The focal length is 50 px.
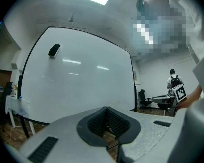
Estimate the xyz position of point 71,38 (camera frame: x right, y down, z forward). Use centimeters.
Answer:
(-30.0, -41.5, 39.6)

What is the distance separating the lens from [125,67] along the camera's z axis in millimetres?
660

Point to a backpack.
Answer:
(173, 81)

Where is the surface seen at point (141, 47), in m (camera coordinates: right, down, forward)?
(2.151, -1.852, 2.144)

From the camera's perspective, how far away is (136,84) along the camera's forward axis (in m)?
2.732

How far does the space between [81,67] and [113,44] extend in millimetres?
567

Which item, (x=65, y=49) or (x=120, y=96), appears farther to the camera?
(x=120, y=96)

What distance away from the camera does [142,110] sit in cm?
207.3

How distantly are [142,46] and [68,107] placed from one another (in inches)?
140.08

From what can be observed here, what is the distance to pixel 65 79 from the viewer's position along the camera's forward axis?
0.344m

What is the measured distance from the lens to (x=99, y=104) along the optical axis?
418mm

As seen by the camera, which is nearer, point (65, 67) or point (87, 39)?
point (65, 67)

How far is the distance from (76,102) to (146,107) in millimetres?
3634

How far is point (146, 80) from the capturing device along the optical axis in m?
2.662

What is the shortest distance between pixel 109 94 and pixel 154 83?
3.332 meters

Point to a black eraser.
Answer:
(54,50)

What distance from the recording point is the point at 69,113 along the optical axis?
12.33 inches

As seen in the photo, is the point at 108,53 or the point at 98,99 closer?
the point at 98,99

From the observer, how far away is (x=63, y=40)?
0.359 metres

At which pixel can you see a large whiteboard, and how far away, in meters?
[76, 79], 0.378 meters
